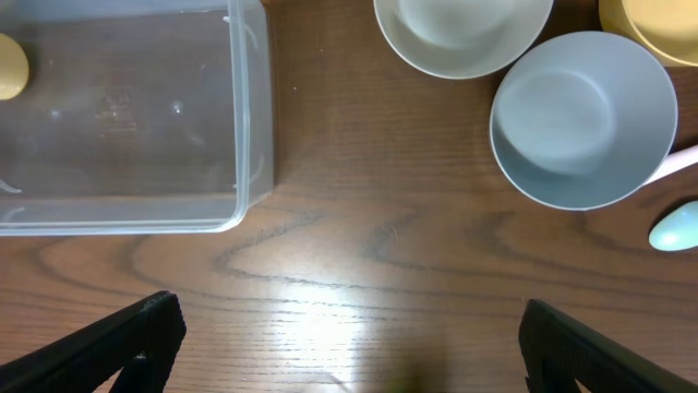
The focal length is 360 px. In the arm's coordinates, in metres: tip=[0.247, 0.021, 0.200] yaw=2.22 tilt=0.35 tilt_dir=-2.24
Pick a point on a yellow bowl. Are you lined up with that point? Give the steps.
Yellow bowl: at (658, 22)
Spot straight below the gripper: (369, 214)
Gap right in the picture ≈ 0.217 m
Gap up in the picture ≈ 0.152 m
Picture right, in the arm's axes = (cos(yaw), sin(yaw)) = (cos(2.22), sin(2.22)) = (-0.605, 0.797)
Picture up, in the arm's axes = (-sin(yaw), cos(yaw)) = (-0.797, -0.605)
Move = gap right · picture right + gap up · picture up = 0.217 · (-0.605, 0.797) + 0.152 · (-0.797, -0.605) = (-0.252, 0.081) m
Target = tip + move = (0.247, 0.021) + (-0.252, 0.081) = (-0.005, 0.102) m
Distance to move = √((-0.252)² + 0.081²) = 0.265 m
Lined up (within 0.02 m)? 0.265 ≥ 0.02, so no
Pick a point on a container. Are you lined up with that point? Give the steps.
Container: at (136, 152)
Spot straight below the gripper: (369, 214)
Gap right in the picture ≈ -0.211 m
Gap up in the picture ≈ 0.053 m
Picture right, in the arm's axes = (cos(yaw), sin(yaw)) = (cos(2.22), sin(2.22)) = (-0.605, 0.797)
Picture up, in the arm's axes = (-sin(yaw), cos(yaw)) = (-0.797, -0.605)
Move = gap right · picture right + gap up · picture up = -0.211 · (-0.605, 0.797) + 0.053 · (-0.797, -0.605) = (0.085, -0.200) m
Target = tip + move = (0.247, 0.021) + (0.085, -0.200) = (0.332, -0.179) m
Distance to move = √(0.085² + (-0.200)²) = 0.217 m
Lined up (within 0.02 m)? 0.217 ≥ 0.02, so no
